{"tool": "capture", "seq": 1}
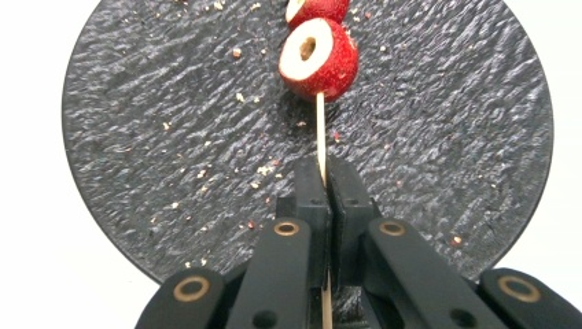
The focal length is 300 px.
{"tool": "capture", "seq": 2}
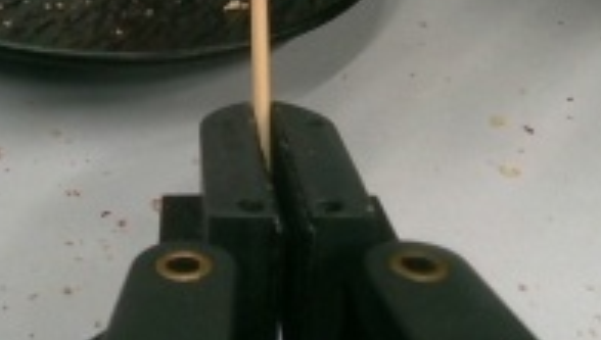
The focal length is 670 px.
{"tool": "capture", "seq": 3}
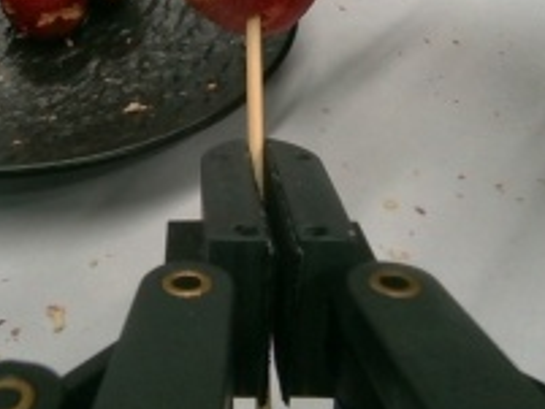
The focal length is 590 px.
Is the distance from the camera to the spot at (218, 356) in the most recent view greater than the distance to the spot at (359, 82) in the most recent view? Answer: nope
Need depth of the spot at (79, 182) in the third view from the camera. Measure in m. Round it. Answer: 0.18 m
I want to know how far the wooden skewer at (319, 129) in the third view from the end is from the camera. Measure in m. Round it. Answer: 0.10 m
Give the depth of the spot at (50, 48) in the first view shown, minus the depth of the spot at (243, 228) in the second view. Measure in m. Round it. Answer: 0.08 m
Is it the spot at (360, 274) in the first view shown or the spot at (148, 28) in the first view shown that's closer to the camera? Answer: the spot at (360, 274) in the first view shown
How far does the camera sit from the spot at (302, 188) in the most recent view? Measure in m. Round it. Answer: 0.09 m
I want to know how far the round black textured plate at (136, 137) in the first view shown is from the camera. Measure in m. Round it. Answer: 0.12 m
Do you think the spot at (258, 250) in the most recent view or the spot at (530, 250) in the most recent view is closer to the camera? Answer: the spot at (258, 250) in the most recent view
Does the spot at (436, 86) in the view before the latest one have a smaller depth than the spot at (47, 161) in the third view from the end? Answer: nope
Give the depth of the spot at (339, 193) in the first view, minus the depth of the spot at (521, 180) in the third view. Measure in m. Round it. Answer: -0.13 m
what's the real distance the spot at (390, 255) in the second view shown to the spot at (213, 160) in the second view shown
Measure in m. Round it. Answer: 0.03 m
